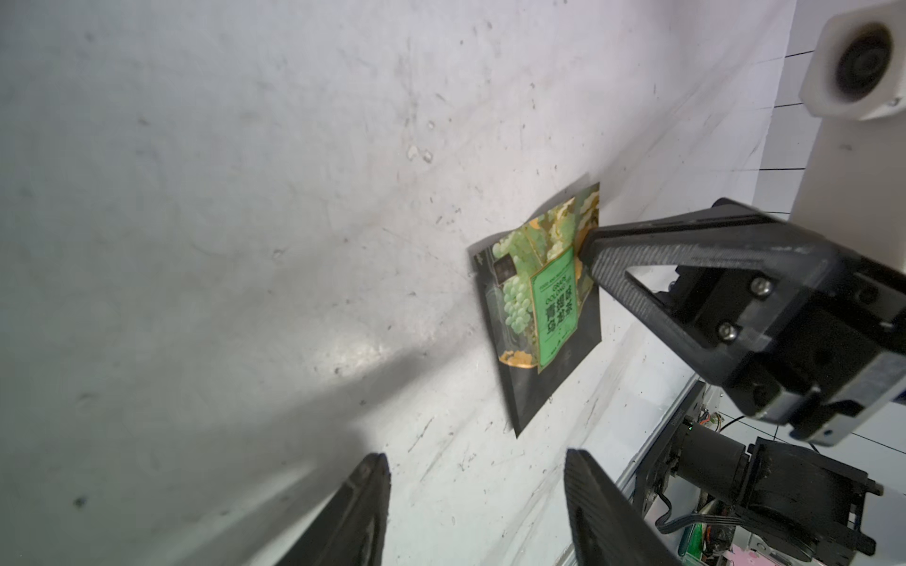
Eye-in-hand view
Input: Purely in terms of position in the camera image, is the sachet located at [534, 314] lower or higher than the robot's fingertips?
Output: Higher.
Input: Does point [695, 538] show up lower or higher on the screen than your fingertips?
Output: Lower.
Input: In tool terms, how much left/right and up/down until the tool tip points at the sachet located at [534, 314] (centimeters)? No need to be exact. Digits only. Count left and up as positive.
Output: [-3, 2]
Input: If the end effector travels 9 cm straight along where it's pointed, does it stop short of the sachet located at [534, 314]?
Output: No.
